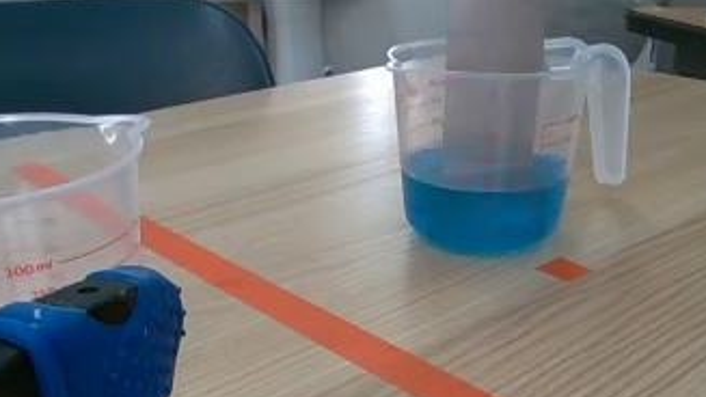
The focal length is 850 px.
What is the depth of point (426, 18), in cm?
268.9
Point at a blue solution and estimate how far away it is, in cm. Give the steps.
Location: (506, 218)
Opposite edges: (405, 197), (563, 207)
Size in pixels = √((563 − 405)² + (207 − 197)²) = 158 px
True size ≈ 7.4 cm
Depth = focal length × true size / size in pixels = 850 × 7.4 / 158 = 39.8 cm
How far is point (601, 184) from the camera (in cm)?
49.1
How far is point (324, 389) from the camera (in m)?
0.294
